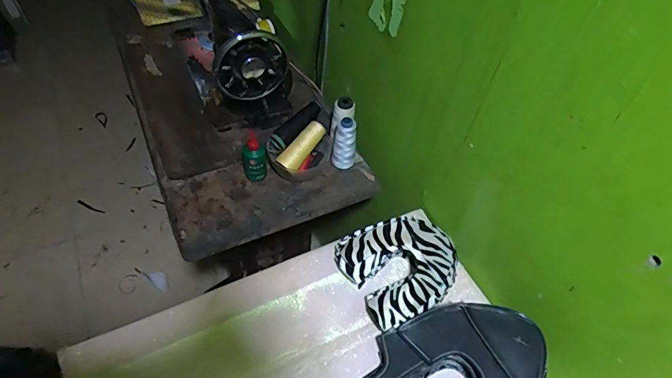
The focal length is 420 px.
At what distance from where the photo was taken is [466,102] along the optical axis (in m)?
0.603

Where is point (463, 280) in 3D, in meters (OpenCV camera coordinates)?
(0.216, 0.155, 0.717)

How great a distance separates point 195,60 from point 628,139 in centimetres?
91.3

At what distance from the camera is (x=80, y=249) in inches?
61.28

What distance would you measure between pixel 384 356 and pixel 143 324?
35.8 cm

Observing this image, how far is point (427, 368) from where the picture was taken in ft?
1.958

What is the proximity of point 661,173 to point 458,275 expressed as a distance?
383 millimetres

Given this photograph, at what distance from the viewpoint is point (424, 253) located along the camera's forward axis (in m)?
0.667

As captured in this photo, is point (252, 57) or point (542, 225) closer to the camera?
point (542, 225)

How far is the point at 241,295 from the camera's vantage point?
667 mm

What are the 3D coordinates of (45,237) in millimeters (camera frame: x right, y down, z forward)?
(-1073, 178, 1562)

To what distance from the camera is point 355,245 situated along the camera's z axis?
2.220 feet

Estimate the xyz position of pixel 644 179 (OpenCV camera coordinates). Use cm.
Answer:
(29.4, -0.9, 40.2)

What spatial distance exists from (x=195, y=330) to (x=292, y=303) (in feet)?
0.487

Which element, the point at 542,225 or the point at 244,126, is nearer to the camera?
the point at 542,225

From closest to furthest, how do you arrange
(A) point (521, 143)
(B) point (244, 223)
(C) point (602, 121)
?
1. (C) point (602, 121)
2. (A) point (521, 143)
3. (B) point (244, 223)

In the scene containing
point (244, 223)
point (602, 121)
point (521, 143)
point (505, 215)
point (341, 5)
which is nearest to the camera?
point (602, 121)

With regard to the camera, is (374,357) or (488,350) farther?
(374,357)

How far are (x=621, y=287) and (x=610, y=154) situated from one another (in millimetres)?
152

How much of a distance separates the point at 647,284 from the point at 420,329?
27.7 cm

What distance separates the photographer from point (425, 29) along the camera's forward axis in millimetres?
657

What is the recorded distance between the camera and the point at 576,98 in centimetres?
44.2

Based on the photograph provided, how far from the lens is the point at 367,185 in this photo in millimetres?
857
